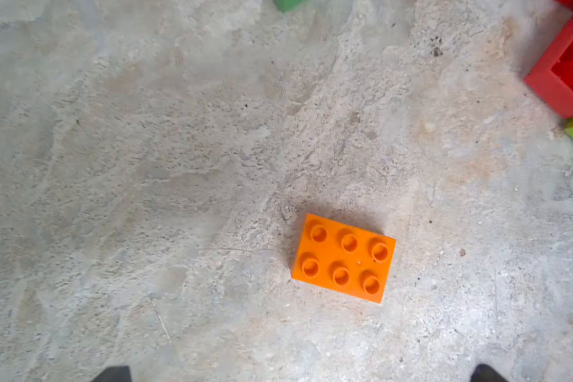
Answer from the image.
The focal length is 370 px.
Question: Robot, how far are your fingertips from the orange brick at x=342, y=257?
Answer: roughly 92 mm

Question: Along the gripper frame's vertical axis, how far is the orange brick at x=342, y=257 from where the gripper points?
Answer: 33 mm down

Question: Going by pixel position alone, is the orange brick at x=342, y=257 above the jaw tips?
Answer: yes

